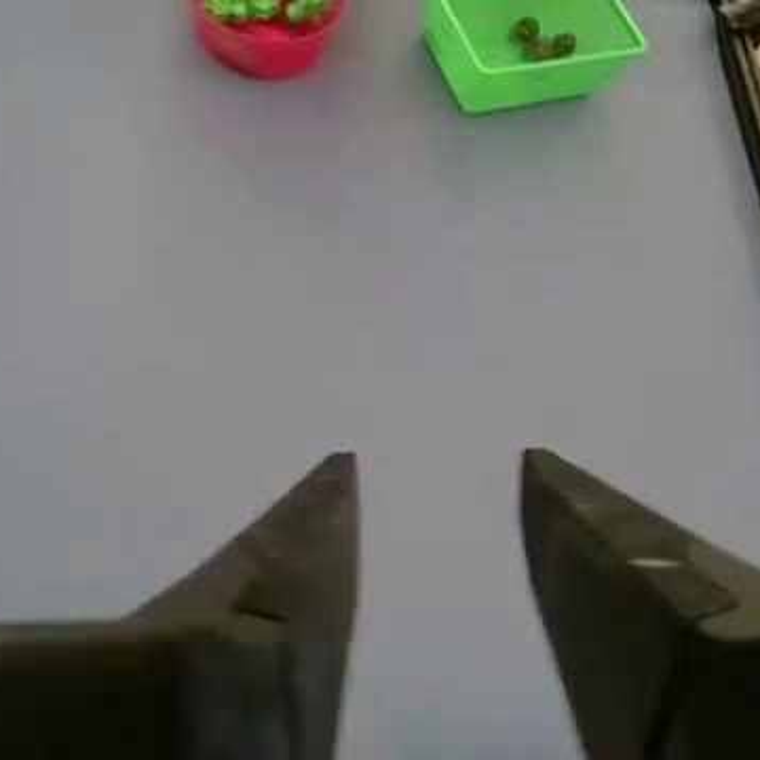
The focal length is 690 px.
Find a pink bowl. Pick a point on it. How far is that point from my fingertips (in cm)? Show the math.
Where the fingertips would meet: at (436, 493), depth ≈ 10.9 cm
Pink bowl: at (262, 51), depth ≈ 47.3 cm
Ahead = object depth − fingertip depth = 47.3 − 10.9 = 36.4 cm
Right of the fingertips ≈ -8.4 cm
Down from the fingertips ≈ -24.3 cm
Total distance = √(ahead² + right² + down²) = √(36.4² + (-8.4)² + (-24.3)²) = 44.6 cm
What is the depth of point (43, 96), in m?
0.463
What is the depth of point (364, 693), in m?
0.363
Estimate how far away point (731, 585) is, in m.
0.064
